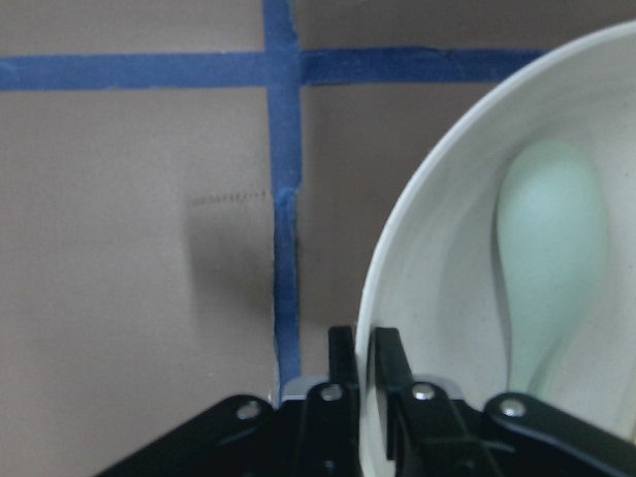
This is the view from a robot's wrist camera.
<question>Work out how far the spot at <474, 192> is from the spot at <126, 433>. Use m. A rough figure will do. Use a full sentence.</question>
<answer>Measured point to point, the spot at <474, 192> and the spot at <126, 433> are 0.15 meters apart.</answer>
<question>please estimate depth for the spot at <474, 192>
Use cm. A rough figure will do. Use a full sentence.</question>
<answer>Along the camera's viewing axis, the spot at <474, 192> is 16 centimeters out.</answer>
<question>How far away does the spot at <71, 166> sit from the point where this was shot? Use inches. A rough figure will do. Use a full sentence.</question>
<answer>The spot at <71, 166> lies at roughly 6 inches from the camera.</answer>
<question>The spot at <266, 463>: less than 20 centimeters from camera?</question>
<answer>Yes.</answer>
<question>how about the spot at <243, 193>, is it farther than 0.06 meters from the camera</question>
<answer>Yes.</answer>
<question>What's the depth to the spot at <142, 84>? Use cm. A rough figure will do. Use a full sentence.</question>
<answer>The spot at <142, 84> lies at roughly 15 centimeters from the camera.</answer>
